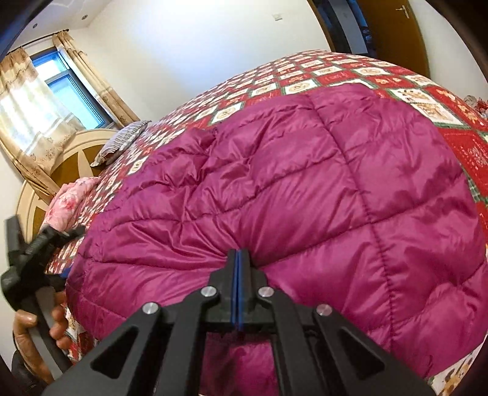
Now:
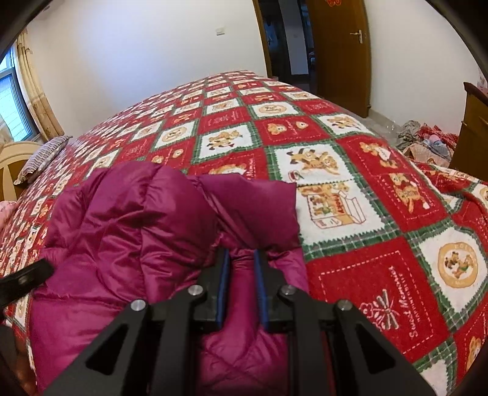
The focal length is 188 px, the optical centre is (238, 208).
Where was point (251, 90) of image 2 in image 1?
[340, 61]
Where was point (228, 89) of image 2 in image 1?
[318, 62]
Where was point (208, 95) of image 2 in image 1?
[303, 66]
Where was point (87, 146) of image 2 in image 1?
[184, 117]
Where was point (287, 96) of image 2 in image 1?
[373, 64]
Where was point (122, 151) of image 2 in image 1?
[246, 103]
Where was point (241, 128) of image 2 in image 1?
[356, 81]
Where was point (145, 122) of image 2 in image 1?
[252, 87]
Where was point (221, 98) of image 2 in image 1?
[319, 67]
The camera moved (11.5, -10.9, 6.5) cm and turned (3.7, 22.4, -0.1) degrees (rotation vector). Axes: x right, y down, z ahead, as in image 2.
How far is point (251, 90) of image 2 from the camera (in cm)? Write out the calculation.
Same point in image 1: (340, 61)
Lens distortion: too large to triangulate
Depth ≈ 46.0 cm
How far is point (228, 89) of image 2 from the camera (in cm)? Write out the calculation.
Same point in image 1: (318, 62)
Lens distortion: too large to triangulate
Depth ≈ 51.7 cm
